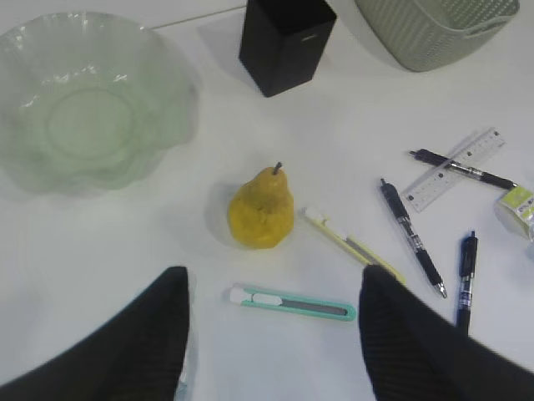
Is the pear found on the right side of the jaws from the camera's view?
No
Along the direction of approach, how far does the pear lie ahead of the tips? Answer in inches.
9.7
